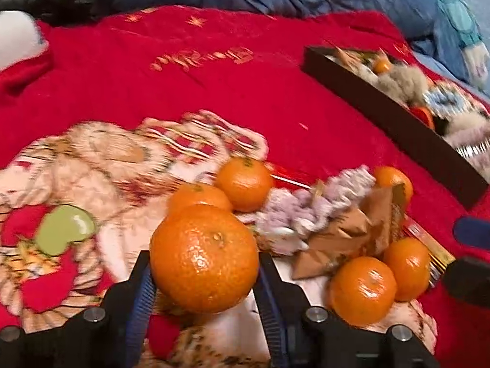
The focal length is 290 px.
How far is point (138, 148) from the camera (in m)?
0.230
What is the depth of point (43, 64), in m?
0.339
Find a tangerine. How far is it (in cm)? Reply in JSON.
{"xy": [203, 254], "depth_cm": 9.8}
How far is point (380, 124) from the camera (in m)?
0.298
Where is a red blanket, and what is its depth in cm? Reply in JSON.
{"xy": [169, 64], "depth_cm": 36.7}
